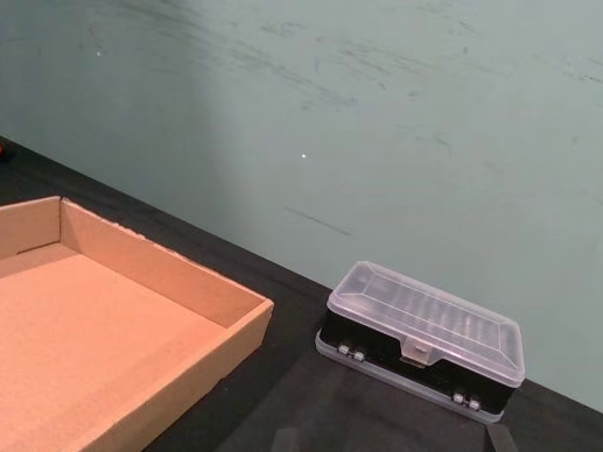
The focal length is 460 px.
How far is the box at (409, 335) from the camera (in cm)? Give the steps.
Physical size ≈ 15.1 cm
Edges: (327, 301), (521, 381)
Size in pixels = √((521 - 327)² + (381 - 301)²) = 210 px
Depth = focal length × physical size / size in pixels = 460 × 15.1 / 210 = 33.1 cm
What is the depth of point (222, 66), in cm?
70.1
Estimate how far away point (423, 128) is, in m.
0.633
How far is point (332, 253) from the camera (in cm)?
74.9
